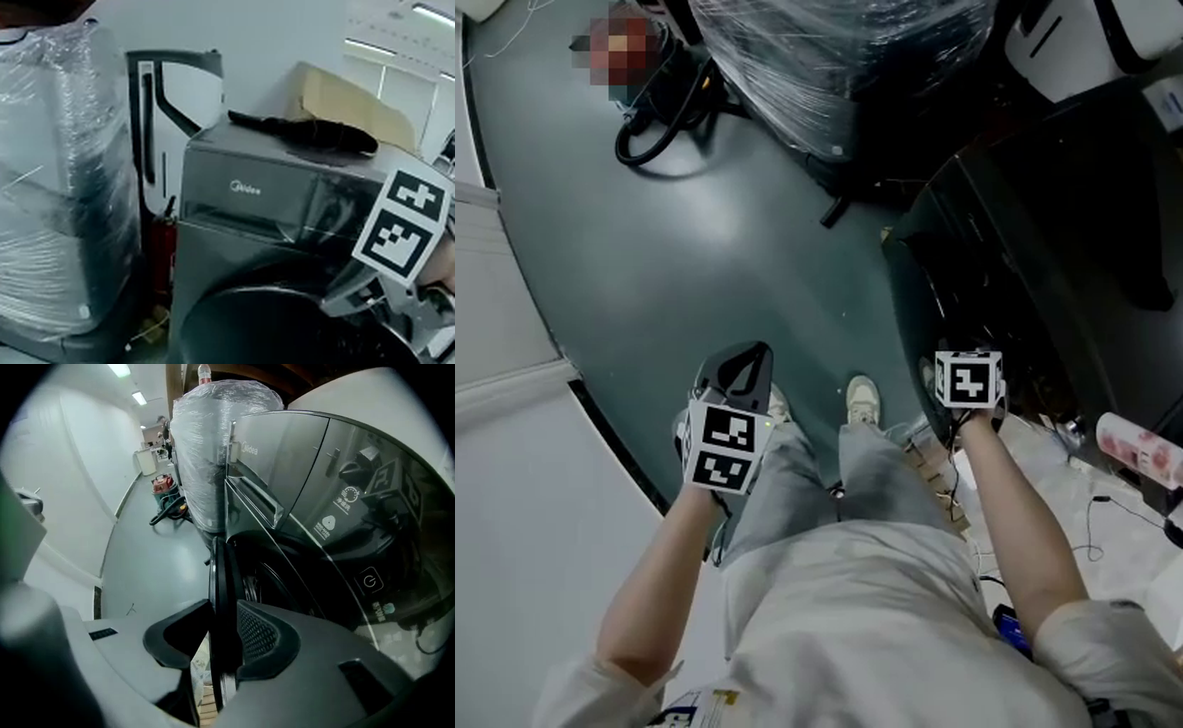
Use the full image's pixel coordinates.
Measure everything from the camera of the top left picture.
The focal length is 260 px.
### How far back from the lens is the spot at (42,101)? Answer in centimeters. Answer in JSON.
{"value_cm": 45.7}

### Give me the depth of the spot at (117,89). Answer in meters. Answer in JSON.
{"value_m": 0.696}

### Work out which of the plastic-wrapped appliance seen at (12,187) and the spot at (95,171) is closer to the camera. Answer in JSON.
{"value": "plastic-wrapped appliance seen at (12,187)"}

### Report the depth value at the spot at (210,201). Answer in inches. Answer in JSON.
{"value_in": 17.5}

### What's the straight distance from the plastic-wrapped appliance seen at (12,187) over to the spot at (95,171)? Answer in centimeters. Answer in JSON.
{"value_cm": 20.6}

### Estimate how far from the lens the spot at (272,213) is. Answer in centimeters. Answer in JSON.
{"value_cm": 43.0}

